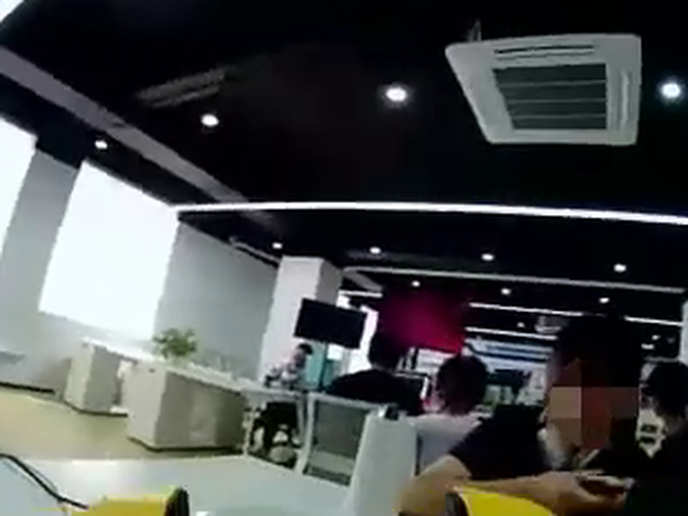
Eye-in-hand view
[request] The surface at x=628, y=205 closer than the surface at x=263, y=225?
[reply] Yes.
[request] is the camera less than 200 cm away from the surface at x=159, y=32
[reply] No.
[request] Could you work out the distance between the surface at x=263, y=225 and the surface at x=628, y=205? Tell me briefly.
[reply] A string stretched from the surface at x=263, y=225 to the surface at x=628, y=205 would measure 448 cm.
